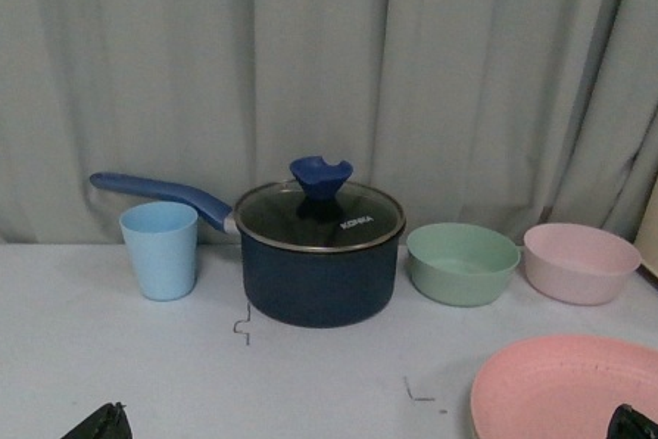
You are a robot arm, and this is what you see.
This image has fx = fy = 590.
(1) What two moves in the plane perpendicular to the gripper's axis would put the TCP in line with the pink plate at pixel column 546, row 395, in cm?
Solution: 18.9 cm right, then 24.4 cm down.
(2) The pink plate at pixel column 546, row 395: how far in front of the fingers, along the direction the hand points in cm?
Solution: 28.8 cm.
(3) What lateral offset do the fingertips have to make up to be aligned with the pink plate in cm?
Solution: 18.9 cm right.
